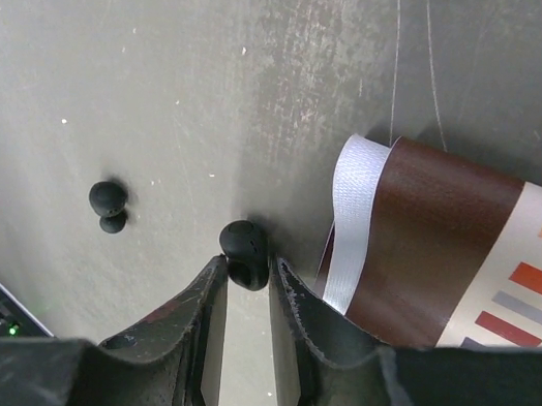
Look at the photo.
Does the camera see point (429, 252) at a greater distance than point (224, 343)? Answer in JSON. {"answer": false}
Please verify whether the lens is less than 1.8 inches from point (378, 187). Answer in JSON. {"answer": false}
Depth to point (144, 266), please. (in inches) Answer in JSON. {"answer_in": 8.5}
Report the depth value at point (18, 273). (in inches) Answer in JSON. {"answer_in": 14.9}
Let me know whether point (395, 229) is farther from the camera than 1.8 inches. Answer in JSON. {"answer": true}
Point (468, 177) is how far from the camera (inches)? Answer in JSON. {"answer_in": 3.4}
